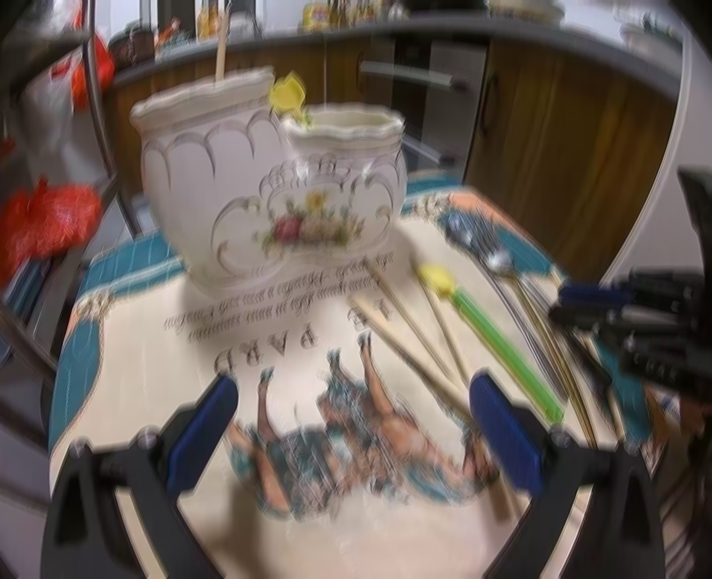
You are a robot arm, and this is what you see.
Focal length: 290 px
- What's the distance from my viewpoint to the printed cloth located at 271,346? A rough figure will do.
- Around 16 cm.
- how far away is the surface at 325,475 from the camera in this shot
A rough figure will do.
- 11 cm or so.
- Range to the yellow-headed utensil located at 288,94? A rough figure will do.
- 16 cm or so.
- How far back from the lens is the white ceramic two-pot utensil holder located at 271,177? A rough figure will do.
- Somewhere near 14 cm.
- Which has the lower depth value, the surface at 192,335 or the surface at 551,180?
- I'd say the surface at 192,335.
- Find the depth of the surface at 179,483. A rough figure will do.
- It's roughly 5 cm from the lens.
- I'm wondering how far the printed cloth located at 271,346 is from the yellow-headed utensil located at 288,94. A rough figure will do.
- My estimate is 16 cm.
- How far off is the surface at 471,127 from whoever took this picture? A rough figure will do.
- Roughly 56 cm from the viewpoint.
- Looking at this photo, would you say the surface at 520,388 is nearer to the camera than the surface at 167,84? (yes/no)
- Yes
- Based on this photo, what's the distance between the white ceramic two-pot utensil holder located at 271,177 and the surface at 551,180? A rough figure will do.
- Roughly 52 cm.
